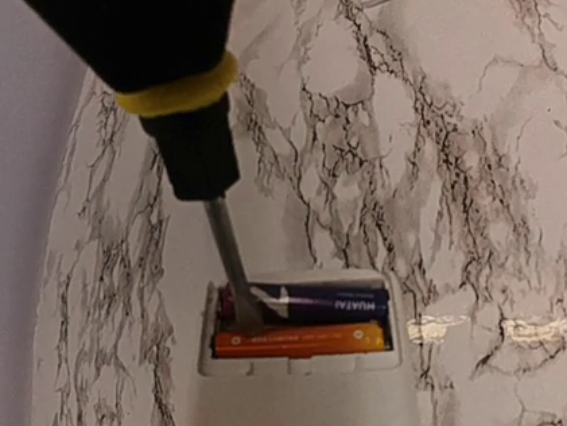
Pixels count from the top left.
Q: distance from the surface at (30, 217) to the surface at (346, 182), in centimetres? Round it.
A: 41 centimetres
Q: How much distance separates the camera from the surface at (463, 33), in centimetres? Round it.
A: 24 centimetres
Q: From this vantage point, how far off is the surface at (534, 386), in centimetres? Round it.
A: 17 centimetres
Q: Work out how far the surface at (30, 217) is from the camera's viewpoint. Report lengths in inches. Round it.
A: 19 inches
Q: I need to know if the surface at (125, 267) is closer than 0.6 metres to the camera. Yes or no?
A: Yes
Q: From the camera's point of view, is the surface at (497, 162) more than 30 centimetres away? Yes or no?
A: No
